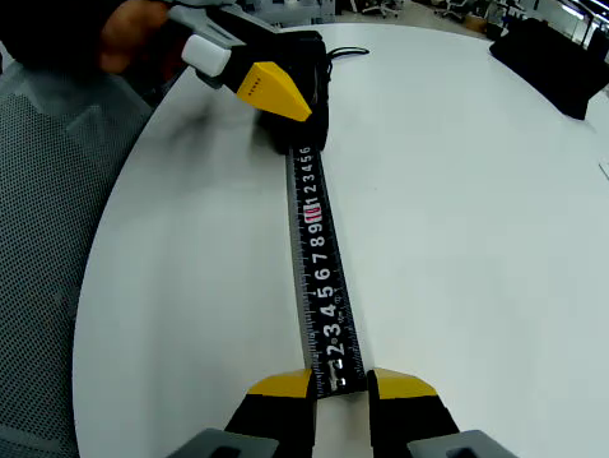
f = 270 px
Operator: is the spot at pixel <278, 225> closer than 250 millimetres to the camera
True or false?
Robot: true
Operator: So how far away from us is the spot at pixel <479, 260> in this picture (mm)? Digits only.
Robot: 144
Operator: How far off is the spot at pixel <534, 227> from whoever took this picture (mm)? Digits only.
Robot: 152
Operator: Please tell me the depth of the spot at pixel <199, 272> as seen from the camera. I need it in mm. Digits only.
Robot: 160
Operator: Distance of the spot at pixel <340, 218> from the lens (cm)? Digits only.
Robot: 17.1
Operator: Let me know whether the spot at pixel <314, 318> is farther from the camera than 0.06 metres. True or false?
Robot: true
